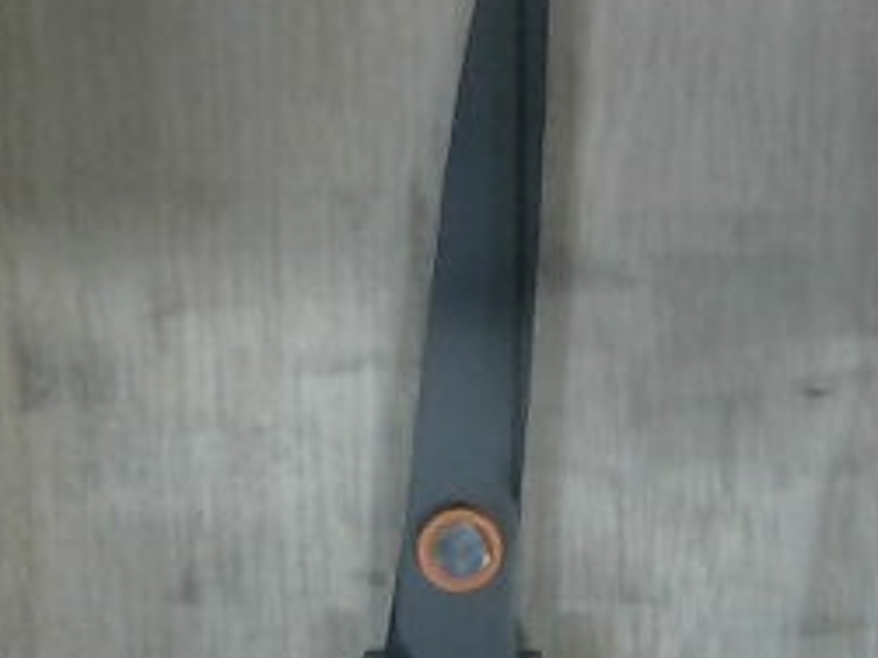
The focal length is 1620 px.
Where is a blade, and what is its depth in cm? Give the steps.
Position in the image: (470, 421)
Edge pixels: (431, 294), (532, 300)
Apparent size = sqrt((532 - 431)**2 + (300 - 294)**2) = 101 px
Real size ~ 1.3 cm
Distance from the camera = focal length * real size / apparent size = 1620 * 1.3 / 101 = 20.9 cm
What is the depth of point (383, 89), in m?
0.198
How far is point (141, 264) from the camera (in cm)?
20.1
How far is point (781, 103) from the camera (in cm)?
19.9
